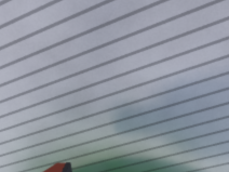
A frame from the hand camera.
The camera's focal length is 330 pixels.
From the viewpoint of this photo, pixel x=134, y=171 is 19.6 cm away.
From the look of it, pixel x=30, y=98 is 17.6 cm from the camera.
In the real scene, pixel x=4, y=106 and pixel x=123, y=3 are separated by 8.9 cm, point to point.
Measured from the camera, pixel x=4, y=106 is 18.3 cm away.
The camera is separated from pixel x=123, y=3 by 13.5 cm.
Pixel x=180, y=51 lies at a distance from pixel x=164, y=89 of about 2.2 cm.
The estimated distance from pixel x=180, y=59 to pixel x=134, y=171 is 8.3 cm.
From the look of it, pixel x=164, y=89 is 15.6 cm from the camera.
